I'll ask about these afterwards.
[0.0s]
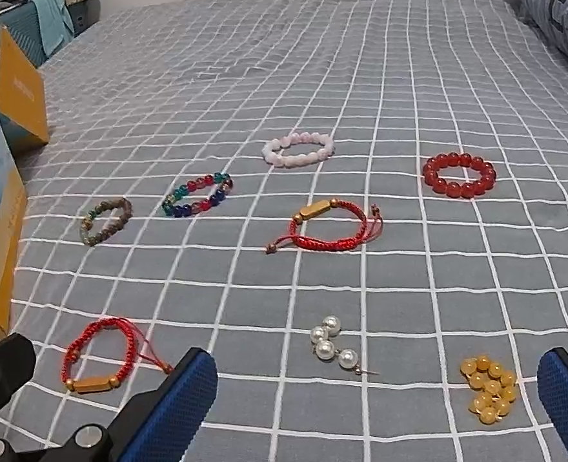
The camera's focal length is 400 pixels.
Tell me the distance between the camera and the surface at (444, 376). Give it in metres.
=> roughly 0.213 meters
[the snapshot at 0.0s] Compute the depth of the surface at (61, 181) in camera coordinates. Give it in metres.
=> roughly 0.454 meters
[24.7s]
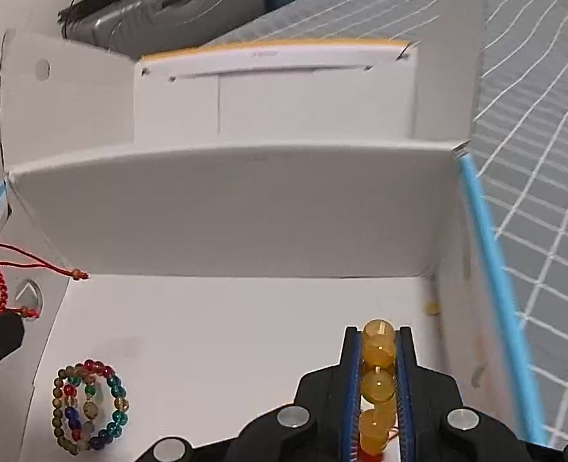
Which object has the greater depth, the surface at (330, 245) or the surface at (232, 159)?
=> the surface at (330, 245)
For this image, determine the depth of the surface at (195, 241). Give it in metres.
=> roughly 0.290 meters
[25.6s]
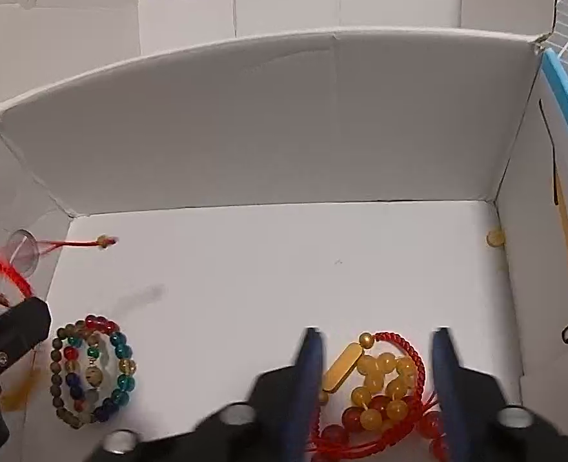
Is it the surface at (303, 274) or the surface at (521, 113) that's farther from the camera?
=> the surface at (303, 274)
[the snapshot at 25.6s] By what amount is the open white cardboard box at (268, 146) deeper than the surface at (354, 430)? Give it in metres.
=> roughly 0.048 meters
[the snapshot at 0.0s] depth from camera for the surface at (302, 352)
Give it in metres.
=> roughly 0.241 meters
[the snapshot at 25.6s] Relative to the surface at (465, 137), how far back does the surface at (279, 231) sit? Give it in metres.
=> roughly 0.063 meters
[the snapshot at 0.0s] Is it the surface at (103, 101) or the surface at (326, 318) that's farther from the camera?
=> the surface at (103, 101)
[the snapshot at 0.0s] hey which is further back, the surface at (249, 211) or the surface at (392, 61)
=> the surface at (392, 61)
